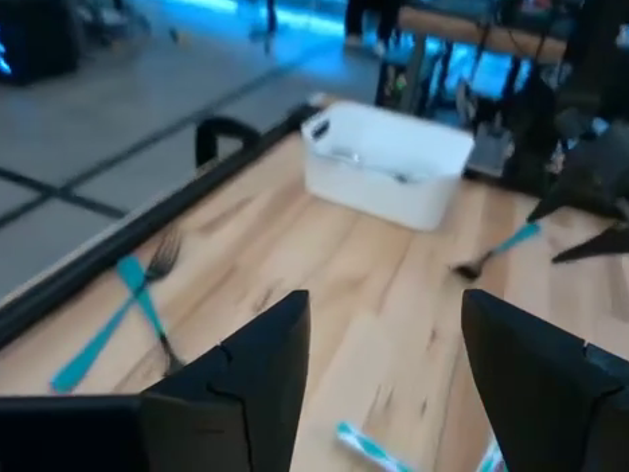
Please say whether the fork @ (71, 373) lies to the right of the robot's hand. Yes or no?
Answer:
no
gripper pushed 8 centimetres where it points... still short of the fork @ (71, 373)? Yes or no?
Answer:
yes
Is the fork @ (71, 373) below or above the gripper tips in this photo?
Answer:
below
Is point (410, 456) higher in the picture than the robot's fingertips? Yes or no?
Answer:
no
